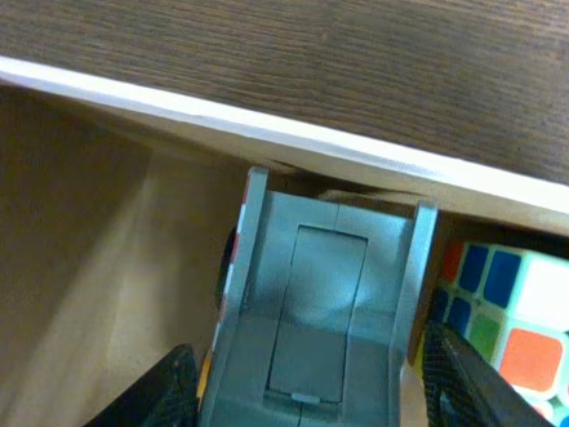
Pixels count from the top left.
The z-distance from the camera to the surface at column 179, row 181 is 17 cm.
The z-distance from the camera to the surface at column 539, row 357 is 11 cm.
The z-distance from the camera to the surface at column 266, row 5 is 17 cm.
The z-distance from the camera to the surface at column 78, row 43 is 17 cm.
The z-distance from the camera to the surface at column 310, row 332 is 10 cm.
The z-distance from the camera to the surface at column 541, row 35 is 17 cm.
